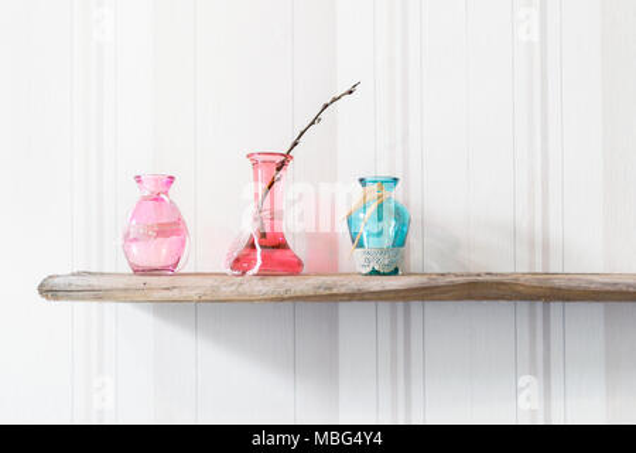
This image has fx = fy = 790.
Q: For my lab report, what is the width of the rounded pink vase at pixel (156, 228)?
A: 64 millimetres
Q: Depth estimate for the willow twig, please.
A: 842 millimetres
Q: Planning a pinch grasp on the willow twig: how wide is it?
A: 5 millimetres
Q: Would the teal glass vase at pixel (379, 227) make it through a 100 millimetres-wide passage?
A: Yes
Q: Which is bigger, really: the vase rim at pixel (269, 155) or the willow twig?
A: The willow twig
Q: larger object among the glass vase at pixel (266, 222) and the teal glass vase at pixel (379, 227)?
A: The glass vase
